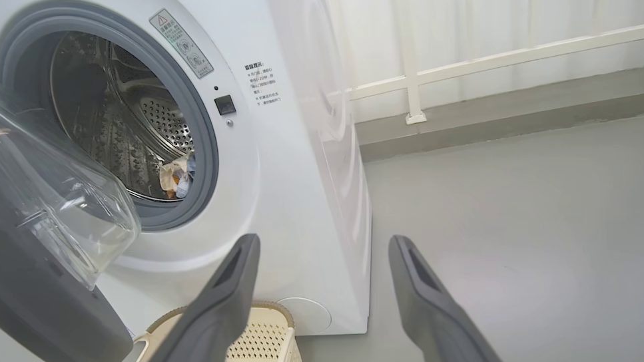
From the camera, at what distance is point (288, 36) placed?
1.279ft

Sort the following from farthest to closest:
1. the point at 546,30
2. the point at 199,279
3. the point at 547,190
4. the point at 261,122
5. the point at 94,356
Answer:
the point at 546,30 > the point at 547,190 > the point at 199,279 > the point at 261,122 > the point at 94,356

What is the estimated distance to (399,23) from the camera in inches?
51.00

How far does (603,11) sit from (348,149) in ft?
3.572

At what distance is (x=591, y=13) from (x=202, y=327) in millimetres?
1554

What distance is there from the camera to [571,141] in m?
1.064

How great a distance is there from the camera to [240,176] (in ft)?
1.556

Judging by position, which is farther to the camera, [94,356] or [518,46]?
[518,46]

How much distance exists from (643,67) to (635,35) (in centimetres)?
24.1

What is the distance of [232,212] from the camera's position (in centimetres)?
50.8

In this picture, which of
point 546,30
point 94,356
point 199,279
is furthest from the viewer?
point 546,30

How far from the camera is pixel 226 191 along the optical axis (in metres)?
0.494

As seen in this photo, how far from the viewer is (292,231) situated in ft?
1.597

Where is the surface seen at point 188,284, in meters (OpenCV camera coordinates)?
(-0.249, 0.190, 0.581)

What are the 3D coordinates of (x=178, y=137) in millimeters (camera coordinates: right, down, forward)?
(-389, -117, 889)

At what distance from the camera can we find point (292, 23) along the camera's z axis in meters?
0.415

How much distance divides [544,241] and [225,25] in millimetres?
751

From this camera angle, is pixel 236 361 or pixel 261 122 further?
pixel 236 361

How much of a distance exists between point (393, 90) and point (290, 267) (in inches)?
39.20

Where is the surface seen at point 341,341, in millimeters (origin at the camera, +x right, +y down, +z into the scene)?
(37, 313, 611)

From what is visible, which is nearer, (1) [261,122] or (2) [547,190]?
(1) [261,122]

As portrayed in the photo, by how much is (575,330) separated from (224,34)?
683 mm

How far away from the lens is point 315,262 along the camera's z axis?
511mm
